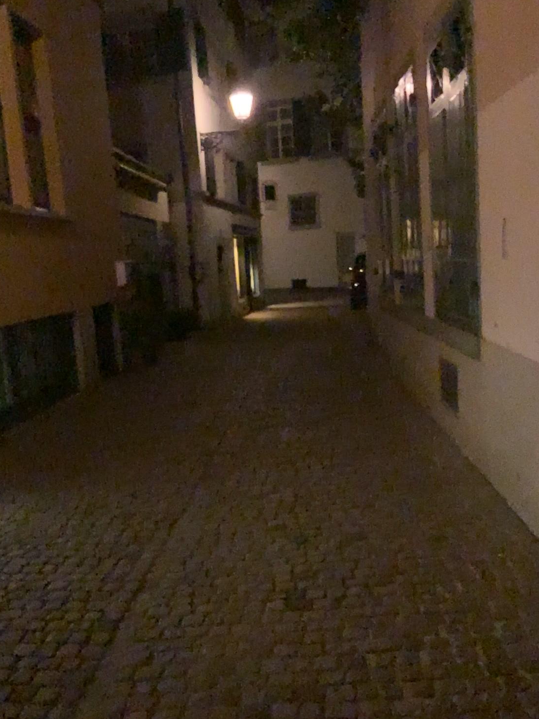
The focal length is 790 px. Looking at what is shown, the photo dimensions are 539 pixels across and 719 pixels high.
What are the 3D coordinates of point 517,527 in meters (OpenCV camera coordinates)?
(1.26, 0.86, 4.04)

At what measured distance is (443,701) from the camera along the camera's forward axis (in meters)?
2.57

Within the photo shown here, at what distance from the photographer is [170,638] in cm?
319

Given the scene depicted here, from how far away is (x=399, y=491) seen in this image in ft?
15.8

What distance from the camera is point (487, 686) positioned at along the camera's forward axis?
2.63 metres

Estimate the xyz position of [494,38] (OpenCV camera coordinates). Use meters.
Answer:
(1.11, -1.59, 4.04)

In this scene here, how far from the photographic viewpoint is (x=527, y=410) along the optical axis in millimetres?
3857

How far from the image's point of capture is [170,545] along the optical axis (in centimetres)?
423

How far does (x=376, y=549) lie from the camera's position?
3922mm

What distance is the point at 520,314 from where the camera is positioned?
3.78 m

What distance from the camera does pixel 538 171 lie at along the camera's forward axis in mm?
3416

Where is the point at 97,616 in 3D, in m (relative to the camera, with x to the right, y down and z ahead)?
(-0.76, 1.13, 3.43)
